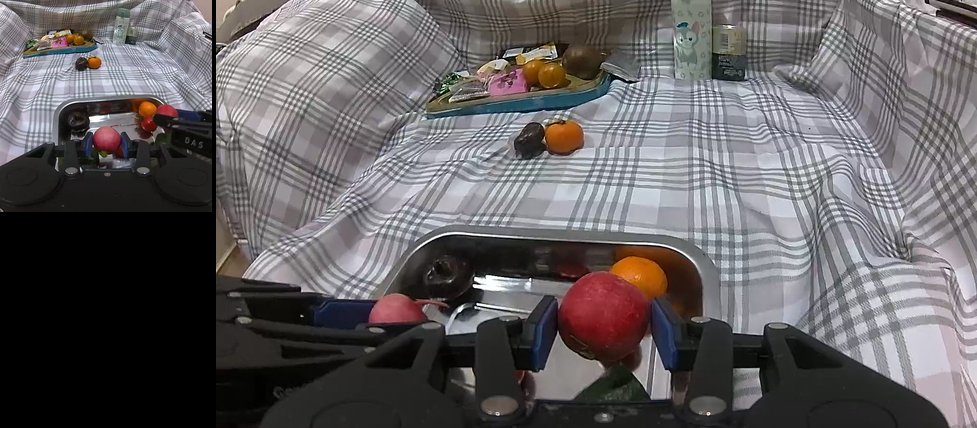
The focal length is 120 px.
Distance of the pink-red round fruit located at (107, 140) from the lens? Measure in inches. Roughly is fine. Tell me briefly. 5in from the camera.
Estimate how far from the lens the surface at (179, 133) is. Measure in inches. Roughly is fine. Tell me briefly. 4in from the camera.
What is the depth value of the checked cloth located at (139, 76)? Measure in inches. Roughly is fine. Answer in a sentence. It's about 14in away.
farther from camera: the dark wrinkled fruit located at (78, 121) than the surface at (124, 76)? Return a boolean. False
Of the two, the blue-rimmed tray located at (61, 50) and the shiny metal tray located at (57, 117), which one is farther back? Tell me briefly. The blue-rimmed tray.
